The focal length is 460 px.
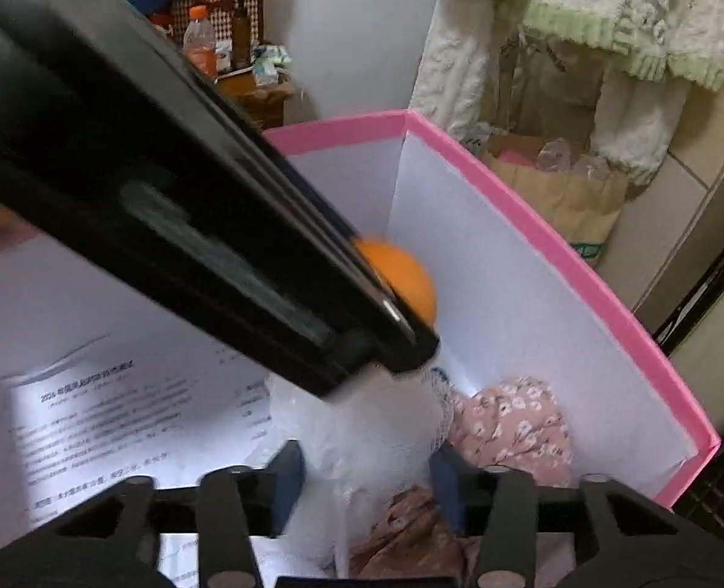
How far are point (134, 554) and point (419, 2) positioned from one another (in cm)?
131.0

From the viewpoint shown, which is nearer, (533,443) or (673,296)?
(533,443)

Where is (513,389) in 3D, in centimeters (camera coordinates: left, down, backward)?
(-6.2, 3.8, -17.7)

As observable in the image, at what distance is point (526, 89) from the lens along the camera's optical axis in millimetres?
1081

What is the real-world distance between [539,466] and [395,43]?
4.045 feet

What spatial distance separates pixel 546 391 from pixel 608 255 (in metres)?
1.02

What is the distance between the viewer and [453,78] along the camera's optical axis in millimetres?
655

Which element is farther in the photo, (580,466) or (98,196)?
(580,466)

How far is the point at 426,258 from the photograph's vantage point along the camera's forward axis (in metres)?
0.24

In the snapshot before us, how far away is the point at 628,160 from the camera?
815 millimetres

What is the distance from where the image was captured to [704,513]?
1.738 feet

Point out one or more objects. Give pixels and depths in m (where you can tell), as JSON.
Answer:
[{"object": "printed sheet", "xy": [126, 414], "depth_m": 0.203}, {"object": "white mesh pouf", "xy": [365, 445]}, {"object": "orange sponge", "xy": [403, 279]}]

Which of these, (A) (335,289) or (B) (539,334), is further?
(B) (539,334)

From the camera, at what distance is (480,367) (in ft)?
0.72

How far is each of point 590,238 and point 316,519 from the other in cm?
90.4

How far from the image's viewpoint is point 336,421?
14.0cm

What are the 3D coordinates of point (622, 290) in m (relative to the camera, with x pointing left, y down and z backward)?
(-0.651, -0.024, -1.016)

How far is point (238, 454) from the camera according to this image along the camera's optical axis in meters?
0.20
